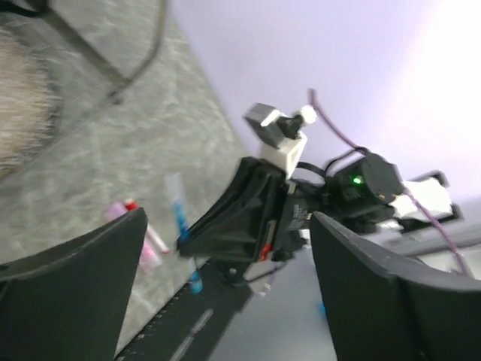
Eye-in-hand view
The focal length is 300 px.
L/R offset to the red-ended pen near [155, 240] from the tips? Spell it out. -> Fourteen centimetres left
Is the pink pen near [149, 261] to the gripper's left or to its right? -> Left
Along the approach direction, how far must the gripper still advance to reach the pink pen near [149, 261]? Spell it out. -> Eleven centimetres
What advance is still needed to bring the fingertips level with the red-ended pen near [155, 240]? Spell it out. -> Fifteen centimetres
